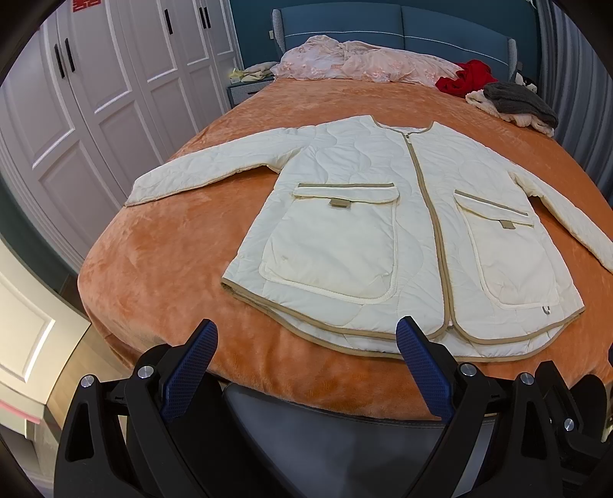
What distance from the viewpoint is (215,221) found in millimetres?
366

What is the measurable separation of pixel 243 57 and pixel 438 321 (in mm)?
2359

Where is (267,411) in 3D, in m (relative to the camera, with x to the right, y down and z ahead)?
(-0.043, 0.166, 0.214)

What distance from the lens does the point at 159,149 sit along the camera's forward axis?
42.66 inches

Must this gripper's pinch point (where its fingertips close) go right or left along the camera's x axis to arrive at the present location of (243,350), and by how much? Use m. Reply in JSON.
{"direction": "left", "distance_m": 0.069}

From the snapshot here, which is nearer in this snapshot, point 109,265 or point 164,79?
point 109,265

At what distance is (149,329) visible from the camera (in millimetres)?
248

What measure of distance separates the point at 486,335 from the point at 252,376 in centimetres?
24.7

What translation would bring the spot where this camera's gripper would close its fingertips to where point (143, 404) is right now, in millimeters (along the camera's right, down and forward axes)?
(-50, 10, -82)

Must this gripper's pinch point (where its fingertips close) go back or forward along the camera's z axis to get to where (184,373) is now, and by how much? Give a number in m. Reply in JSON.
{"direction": "back", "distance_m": 0.057}

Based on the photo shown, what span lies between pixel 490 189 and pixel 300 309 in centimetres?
38.9

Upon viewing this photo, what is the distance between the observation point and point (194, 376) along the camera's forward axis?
0.08m

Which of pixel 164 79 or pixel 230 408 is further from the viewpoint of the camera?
pixel 164 79

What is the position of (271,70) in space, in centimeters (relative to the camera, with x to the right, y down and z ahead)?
(-25.6, -130.4, 126.8)

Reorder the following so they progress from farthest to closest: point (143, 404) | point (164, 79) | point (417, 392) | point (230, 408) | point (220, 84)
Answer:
point (220, 84) → point (164, 79) → point (230, 408) → point (417, 392) → point (143, 404)

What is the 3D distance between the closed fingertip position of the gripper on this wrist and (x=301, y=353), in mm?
115

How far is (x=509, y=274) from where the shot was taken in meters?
0.21

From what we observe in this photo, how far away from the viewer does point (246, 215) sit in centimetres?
36.8

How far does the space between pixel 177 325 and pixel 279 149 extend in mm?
363

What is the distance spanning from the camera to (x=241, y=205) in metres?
0.39

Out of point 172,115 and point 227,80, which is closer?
point 172,115

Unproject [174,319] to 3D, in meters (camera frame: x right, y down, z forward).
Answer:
(-0.166, 0.078, 0.254)

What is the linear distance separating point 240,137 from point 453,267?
61.1 centimetres

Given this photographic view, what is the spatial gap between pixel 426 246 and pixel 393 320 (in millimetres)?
109

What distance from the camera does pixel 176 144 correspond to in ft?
3.95

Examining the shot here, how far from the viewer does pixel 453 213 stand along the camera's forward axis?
0.29 meters

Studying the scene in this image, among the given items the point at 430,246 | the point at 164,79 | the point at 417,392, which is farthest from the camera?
the point at 164,79
